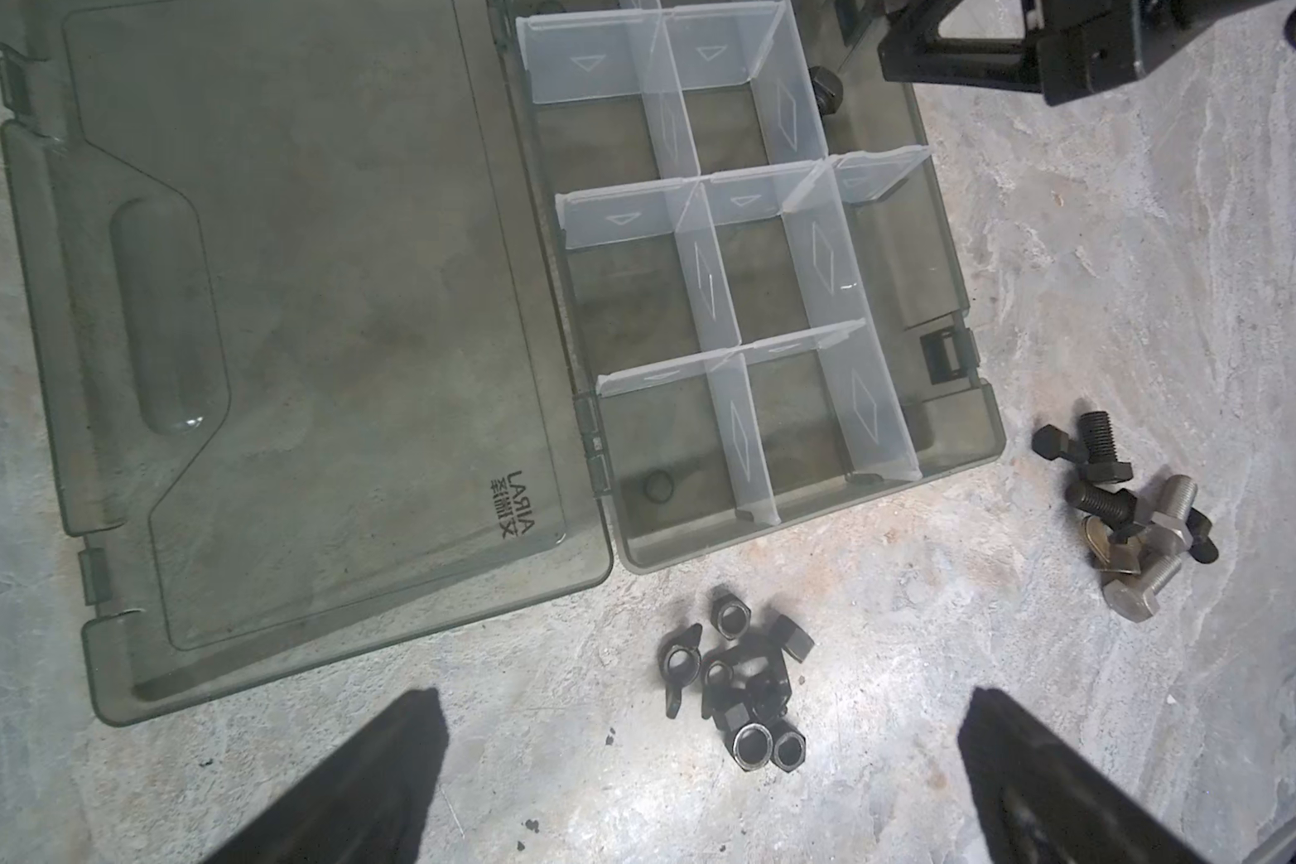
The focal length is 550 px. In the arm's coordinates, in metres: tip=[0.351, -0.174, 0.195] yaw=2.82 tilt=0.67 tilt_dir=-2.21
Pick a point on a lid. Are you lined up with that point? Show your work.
Lid: pixel (280, 258)
Spot straight below the gripper: (606, 574)
Error right in the picture ≈ -0.149 m
Error up in the picture ≈ 0.135 m
Picture right, in the arm's axes = (cos(yaw), sin(yaw)) = (cos(2.82), sin(2.82)) = (-0.949, 0.316)
Picture up, in the arm's axes = (-sin(yaw), cos(yaw)) = (-0.316, -0.949)
Move = error right × picture right + error up × picture up = -0.149 × (-0.949, 0.316) + 0.135 × (-0.316, -0.949) = (0.099, -0.175) m
New position = tip + move = (0.351, -0.174) + (0.099, -0.175) = (0.450, -0.349) m
Distance to move = √(0.099² + (-0.175)²) = 0.201 m
Lined up (within 0.02 m)? 0.201 ≥ 0.02, so no
